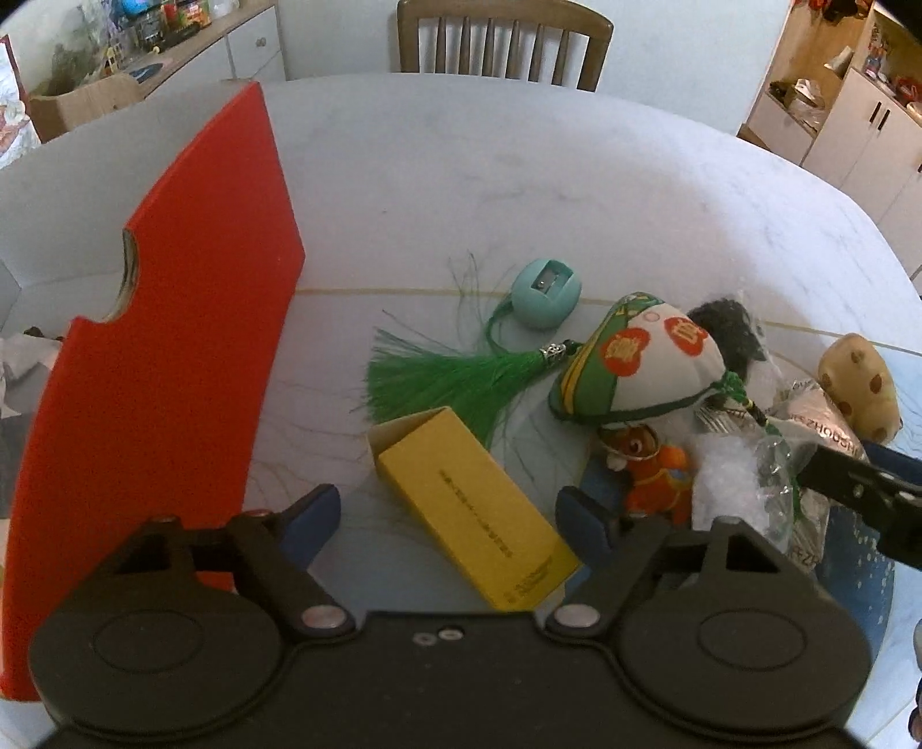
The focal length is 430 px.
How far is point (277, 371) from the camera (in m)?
0.187
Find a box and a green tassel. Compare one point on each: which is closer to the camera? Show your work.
Box: at (430, 458), depth ~ 13.7 cm
Green tassel: at (408, 378), depth ~ 18.8 cm
Comparison: 13.7 < 18.8
Answer: box
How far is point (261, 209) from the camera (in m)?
0.153
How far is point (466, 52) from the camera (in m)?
0.715
